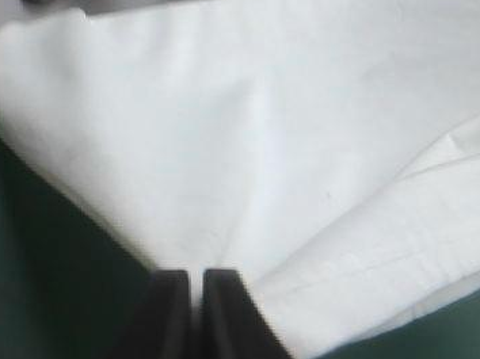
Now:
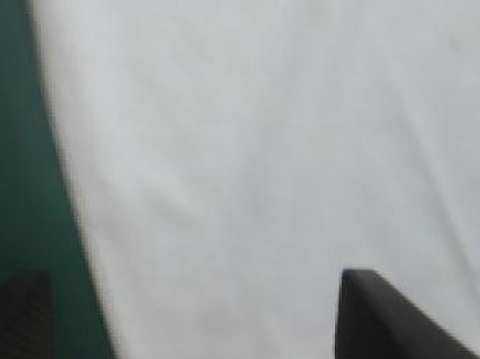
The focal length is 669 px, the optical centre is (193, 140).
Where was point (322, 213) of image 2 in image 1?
out of view
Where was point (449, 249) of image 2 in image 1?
out of view
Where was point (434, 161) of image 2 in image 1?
out of view
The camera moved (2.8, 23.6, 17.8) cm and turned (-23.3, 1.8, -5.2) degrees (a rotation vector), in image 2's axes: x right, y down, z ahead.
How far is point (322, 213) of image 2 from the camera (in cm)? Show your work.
Same point in image 1: out of view, so can't triangulate
Depth ≈ 28.5 cm
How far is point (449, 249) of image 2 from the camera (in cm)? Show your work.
Same point in image 1: out of view, so can't triangulate
Depth ≈ 29.6 cm
